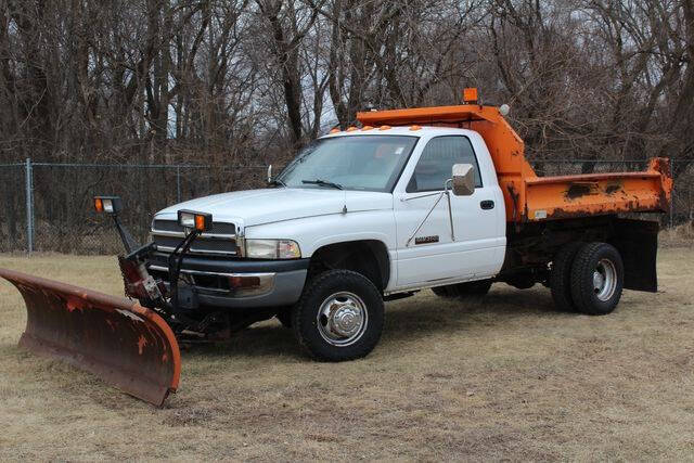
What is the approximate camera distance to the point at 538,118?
1683 centimetres

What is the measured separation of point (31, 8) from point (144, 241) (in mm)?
7088

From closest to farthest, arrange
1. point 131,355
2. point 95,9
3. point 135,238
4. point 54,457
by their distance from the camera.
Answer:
point 54,457 → point 131,355 → point 135,238 → point 95,9

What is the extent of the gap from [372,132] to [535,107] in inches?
405

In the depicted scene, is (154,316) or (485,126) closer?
(154,316)

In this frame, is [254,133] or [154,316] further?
[254,133]

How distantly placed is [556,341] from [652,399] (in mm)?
1908

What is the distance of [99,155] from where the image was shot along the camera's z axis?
729 inches

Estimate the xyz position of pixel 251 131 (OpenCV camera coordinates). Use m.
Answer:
(-2.11, -2.20, 18.70)

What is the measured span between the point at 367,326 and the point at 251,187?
9705 mm

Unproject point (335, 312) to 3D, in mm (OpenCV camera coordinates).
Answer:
(-92, 657, 6855)

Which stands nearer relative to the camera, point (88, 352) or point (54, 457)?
point (54, 457)

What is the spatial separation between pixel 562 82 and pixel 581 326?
1042 cm

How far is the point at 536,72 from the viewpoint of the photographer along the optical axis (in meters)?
17.8

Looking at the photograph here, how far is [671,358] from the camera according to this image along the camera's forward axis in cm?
710

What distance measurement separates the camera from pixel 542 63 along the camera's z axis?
58.2 feet

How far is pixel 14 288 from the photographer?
11.0 meters

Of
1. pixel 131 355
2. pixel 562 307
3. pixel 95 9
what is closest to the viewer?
pixel 131 355

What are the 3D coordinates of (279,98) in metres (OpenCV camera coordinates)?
(-1.67, -3.29, 20.97)

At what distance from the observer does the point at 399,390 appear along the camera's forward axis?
6113 mm

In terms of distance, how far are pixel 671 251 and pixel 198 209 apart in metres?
12.6

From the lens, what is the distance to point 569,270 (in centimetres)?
912

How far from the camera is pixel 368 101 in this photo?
656 inches
